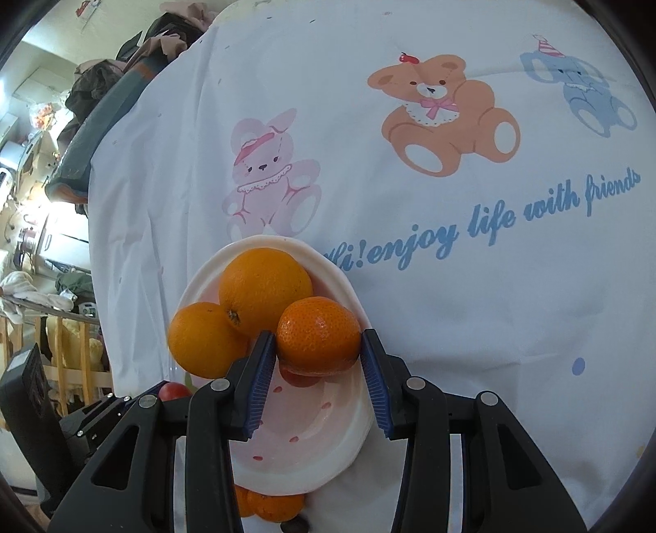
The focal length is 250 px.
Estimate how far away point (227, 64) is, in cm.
29.1
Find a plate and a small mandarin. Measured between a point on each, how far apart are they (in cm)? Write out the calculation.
Plate: pixel (304, 455), depth ≈ 14.3 cm
Small mandarin: pixel (318, 334), depth ≈ 11.1 cm
Gap in the image plane ≈ 10.0 cm
Depth gap = 14.3 − 11.1 = 3.2 cm
Straight-line distance = √(gap in the image plane² + depth gap²) = √(10.0² + 3.2²) = 10.5 cm
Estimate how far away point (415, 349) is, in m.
0.130
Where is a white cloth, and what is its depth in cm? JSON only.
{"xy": [451, 287], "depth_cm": 12.7}
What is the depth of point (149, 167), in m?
0.328
